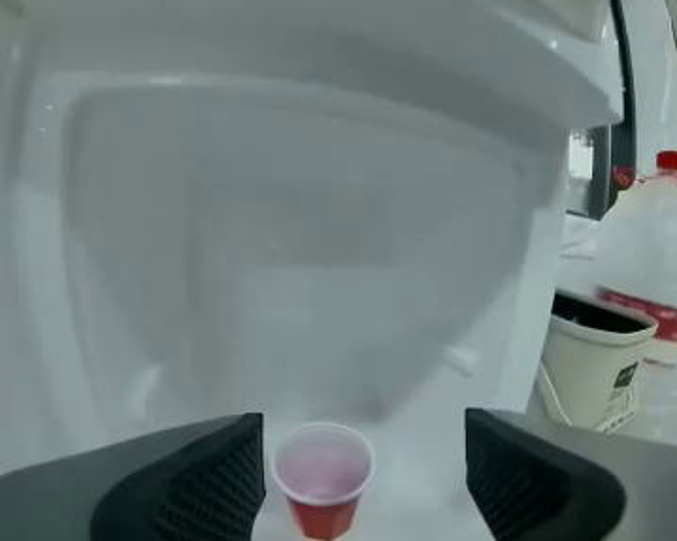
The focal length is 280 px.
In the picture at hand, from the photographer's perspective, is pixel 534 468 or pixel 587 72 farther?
pixel 587 72

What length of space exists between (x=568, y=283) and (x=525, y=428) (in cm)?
58.0

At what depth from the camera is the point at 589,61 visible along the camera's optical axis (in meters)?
0.09

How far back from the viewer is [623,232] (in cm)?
36.1

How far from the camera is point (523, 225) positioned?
0.15m

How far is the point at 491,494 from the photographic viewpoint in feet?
0.20

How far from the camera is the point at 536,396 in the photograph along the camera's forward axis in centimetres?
31.0

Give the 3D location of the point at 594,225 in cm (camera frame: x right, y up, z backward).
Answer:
(56.5, 10.5, -48.5)

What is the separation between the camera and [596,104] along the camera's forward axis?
103 mm

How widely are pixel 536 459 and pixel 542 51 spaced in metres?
0.14

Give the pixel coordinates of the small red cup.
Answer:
(323,477)

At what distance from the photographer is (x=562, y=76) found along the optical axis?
9.2 centimetres

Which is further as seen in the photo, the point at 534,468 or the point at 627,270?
the point at 627,270

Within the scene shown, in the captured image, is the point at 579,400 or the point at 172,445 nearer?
the point at 172,445

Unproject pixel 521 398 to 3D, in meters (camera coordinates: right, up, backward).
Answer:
(0.141, -0.101, -0.184)

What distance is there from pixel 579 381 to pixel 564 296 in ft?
0.76

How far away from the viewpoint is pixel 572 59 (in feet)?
0.28

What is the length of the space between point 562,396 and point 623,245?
30.4 cm
